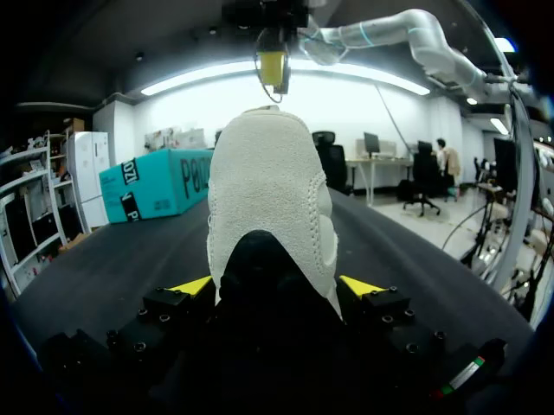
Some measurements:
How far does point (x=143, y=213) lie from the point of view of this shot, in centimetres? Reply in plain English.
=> Point (x=143, y=213) has a depth from the camera of 37.0 cm.
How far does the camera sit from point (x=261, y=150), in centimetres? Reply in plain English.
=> Measured from the camera, point (x=261, y=150) is 8.0 cm away.
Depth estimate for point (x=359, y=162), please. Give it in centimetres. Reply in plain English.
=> The distance between the lens and point (x=359, y=162) is 269.6 cm.
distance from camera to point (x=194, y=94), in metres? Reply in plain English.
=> The depth of point (x=194, y=94) is 2.573 m.
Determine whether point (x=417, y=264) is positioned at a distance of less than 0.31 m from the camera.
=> yes
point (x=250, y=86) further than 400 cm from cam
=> no
